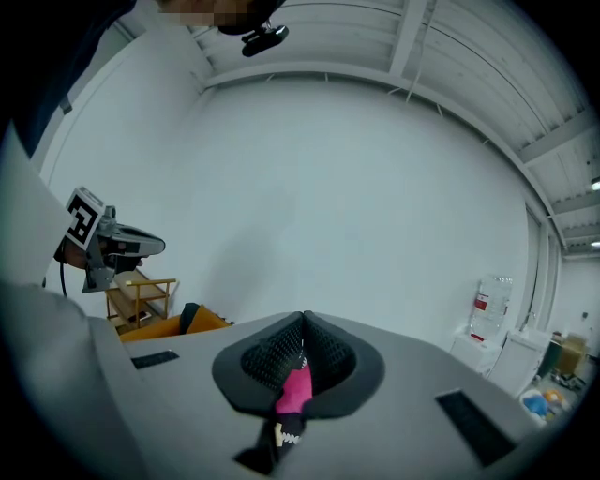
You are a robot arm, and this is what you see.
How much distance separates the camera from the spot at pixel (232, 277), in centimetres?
85.4 cm
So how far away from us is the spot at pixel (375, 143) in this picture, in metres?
0.868 m
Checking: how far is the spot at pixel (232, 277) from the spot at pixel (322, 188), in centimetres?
80.8 cm
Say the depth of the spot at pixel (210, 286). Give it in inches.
33.7 in
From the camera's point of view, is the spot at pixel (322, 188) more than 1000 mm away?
No
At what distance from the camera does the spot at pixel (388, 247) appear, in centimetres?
80.5 cm
